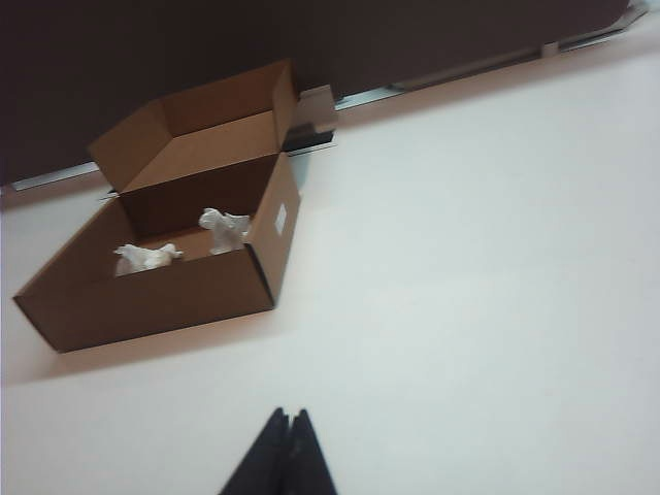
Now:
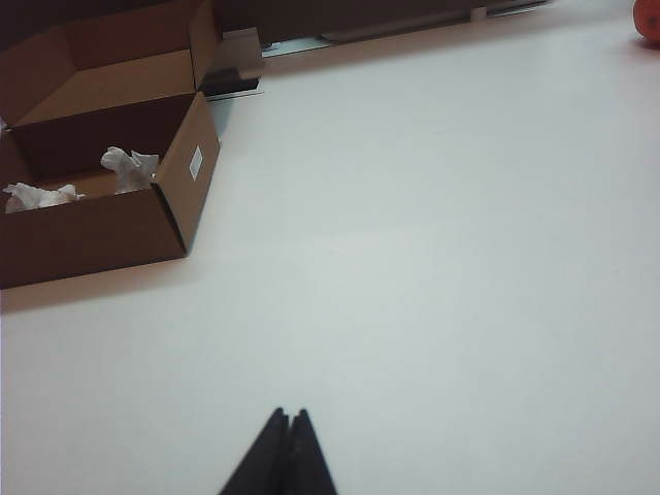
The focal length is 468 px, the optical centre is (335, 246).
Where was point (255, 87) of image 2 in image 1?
[330, 140]
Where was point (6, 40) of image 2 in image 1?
[110, 113]
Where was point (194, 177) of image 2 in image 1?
[280, 233]
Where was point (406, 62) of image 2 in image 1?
[478, 104]
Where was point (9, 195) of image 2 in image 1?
[119, 256]
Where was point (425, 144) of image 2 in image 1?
[503, 188]
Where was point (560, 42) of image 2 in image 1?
[642, 72]
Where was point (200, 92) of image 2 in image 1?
[283, 152]
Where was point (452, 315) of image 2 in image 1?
[546, 370]
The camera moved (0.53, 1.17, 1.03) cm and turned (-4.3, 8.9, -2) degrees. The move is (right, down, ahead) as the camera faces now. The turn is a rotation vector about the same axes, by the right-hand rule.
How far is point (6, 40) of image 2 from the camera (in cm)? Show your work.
In image 1: (110, 113)
Lens distortion: small
With the camera's turn undone = (110, 113) rotated by (4.3, -8.9, 2) degrees = (11, 49)
Shift in y = 49 − 40 = 9 px, too small to triangulate
Estimated depth ≈ 70.0 cm
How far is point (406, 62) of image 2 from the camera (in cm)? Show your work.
In image 1: (478, 104)
Lens distortion: small
With the camera's turn undone = (478, 104) rotated by (4.3, -8.9, 2) degrees = (409, 74)
Shift in y = 74 − 62 = 12 px
Pixels from centre = 74 − 246 = -172 px
Depth = (focal length × move down − pixels from centre × move ahead) ÷ shift = (468 × 1.17 − (-172) × 1.03) ÷ 12 = (547.56 − (-177.16)) ÷ 12 = 724.72 ÷ 12 = 60.4 cm
